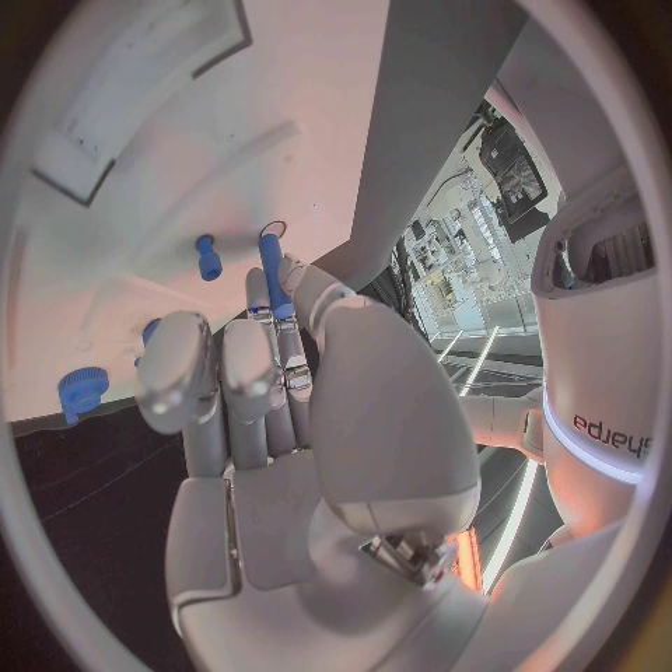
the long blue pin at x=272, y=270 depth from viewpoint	0.126 m.
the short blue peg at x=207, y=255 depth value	0.091 m.
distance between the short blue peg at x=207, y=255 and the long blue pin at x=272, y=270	0.046 m.
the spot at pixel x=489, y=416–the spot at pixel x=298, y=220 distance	0.443 m.
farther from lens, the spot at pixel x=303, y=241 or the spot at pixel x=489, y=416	The spot at pixel x=489, y=416.
